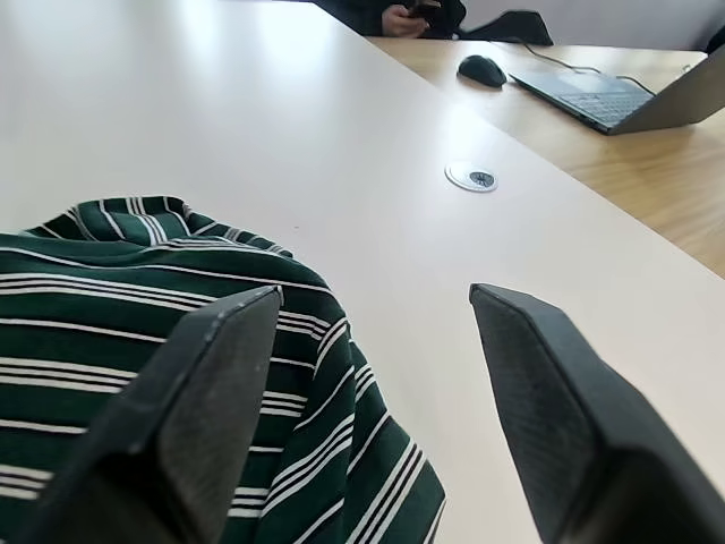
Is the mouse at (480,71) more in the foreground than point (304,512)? No
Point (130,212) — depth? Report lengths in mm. Approx. 226 millimeters
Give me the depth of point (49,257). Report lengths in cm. Approx. 18.5 centimeters
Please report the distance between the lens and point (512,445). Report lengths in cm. Approx. 7.7 centimeters
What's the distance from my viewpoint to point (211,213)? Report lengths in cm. Approx. 26.8 centimeters
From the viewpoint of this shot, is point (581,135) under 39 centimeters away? No
